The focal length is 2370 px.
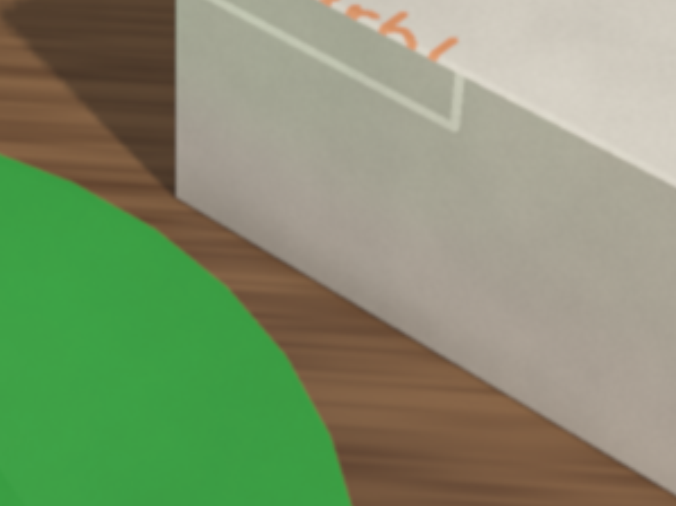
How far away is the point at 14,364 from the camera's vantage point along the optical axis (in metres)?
0.393

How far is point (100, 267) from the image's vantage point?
402 mm

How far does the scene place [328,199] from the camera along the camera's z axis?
1.344ft

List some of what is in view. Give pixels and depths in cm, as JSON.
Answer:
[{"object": "box", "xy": [661, 102], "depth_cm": 36.7}]

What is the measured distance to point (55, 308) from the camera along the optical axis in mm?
398

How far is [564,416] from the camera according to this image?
1.307 ft

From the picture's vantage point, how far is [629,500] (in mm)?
390
